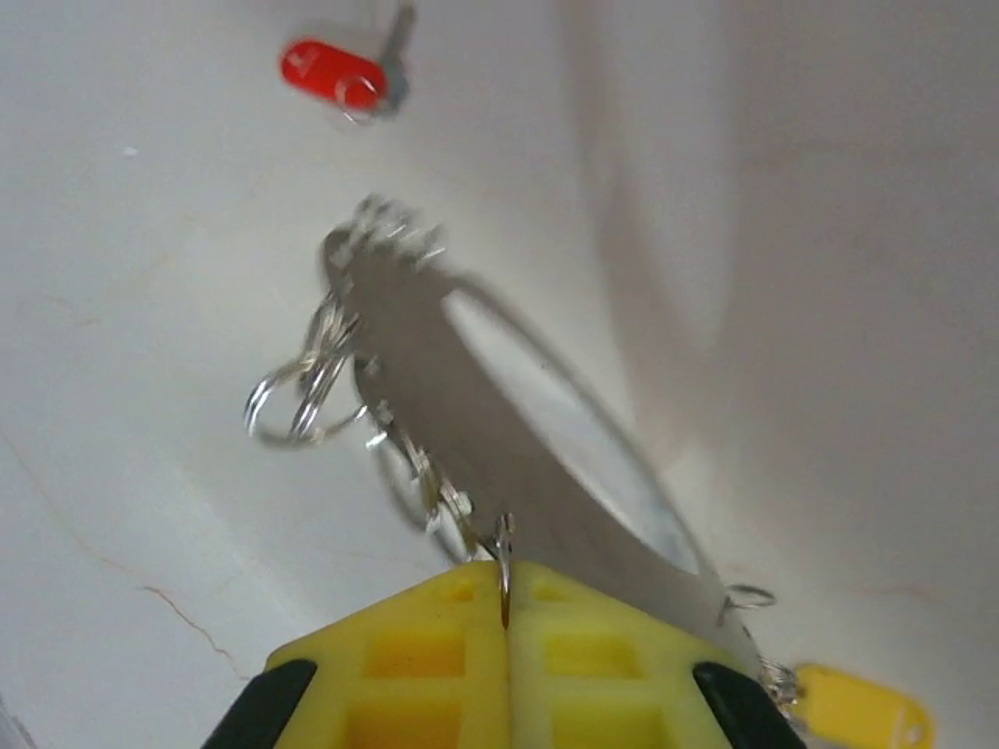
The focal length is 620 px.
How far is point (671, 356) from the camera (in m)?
0.228
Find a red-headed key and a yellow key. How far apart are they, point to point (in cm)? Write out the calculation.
Red-headed key: at (337, 77), depth ≈ 24.8 cm
Yellow key: at (854, 713), depth ≈ 20.1 cm
Offset in the image plane ≈ 29.7 cm
Depth offset = 24.8 - 20.1 = 4.7 cm
Straight-line distance = √(offset in the image plane² + depth offset²) = √(29.7² + 4.7²) = 30.1 cm
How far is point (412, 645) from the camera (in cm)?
7.2
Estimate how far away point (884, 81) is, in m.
0.242
